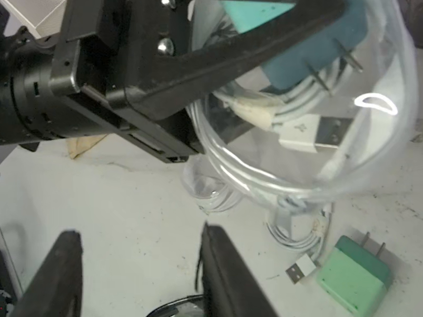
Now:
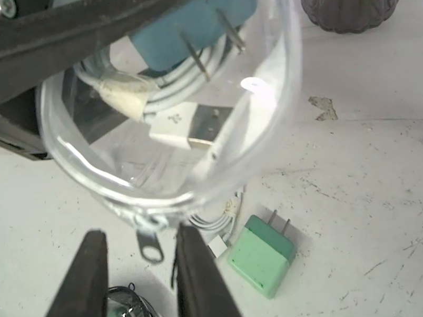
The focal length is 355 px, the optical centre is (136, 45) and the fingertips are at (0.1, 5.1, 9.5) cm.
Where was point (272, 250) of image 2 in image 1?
[367, 273]
